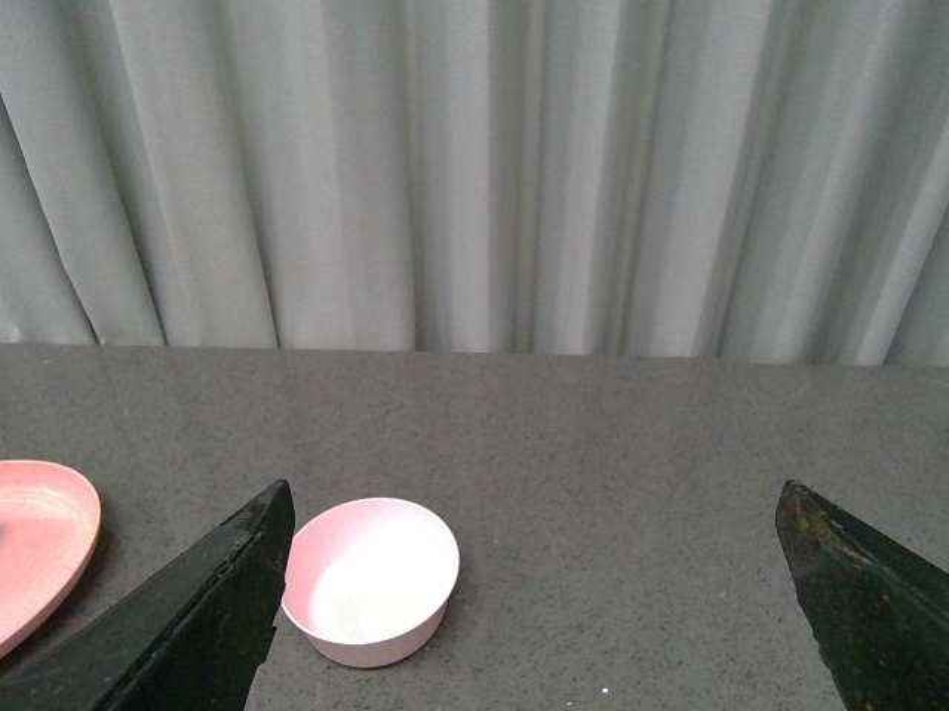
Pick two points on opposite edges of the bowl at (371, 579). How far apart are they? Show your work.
Physical size ≈ 11.7 cm
Edges: (341, 663), (396, 498)
Apparent size = √((396 − 341)² + (663 − 498)²) = 174 px
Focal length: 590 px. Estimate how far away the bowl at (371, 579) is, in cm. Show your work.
Distance = focal length × physical size ÷ apparent size = 590 × 11.7 ÷ 174 = 39.7 cm
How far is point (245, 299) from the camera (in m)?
0.702
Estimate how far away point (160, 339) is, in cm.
75.2
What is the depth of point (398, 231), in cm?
66.5
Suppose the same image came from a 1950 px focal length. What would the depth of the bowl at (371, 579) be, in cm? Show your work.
Distance = focal length × physical size ÷ apparent size = 1950 × 11.7 ÷ 174 = 131.1 cm
